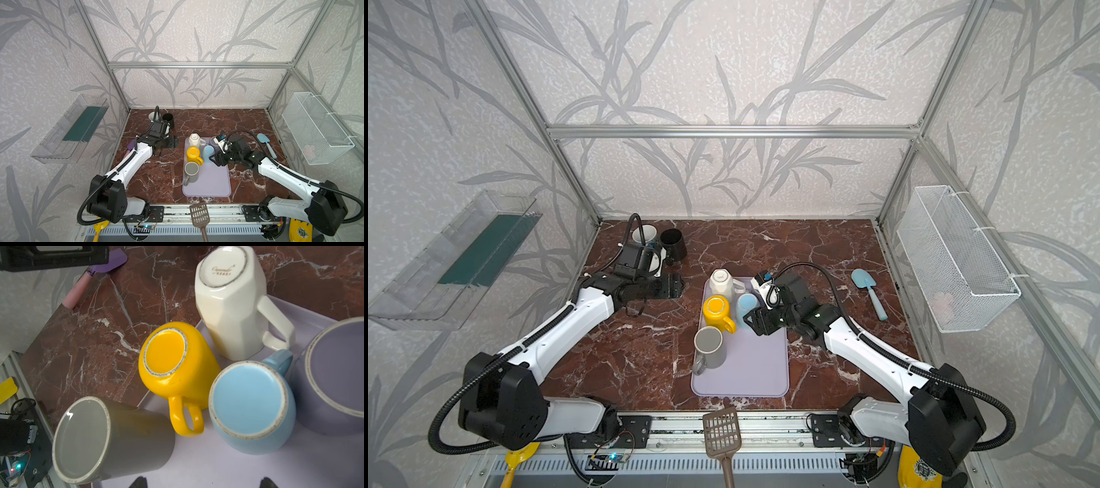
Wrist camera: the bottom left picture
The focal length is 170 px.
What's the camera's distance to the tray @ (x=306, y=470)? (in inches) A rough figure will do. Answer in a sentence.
That's 7 inches.
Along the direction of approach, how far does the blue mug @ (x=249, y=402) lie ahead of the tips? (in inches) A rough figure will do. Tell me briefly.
Looks like 2 inches.
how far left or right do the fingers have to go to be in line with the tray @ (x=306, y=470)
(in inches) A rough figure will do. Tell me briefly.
Maybe 5 inches right.
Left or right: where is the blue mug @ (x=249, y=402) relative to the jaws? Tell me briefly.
Confirmed: right.
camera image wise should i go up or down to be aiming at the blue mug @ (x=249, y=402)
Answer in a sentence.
The answer is up.
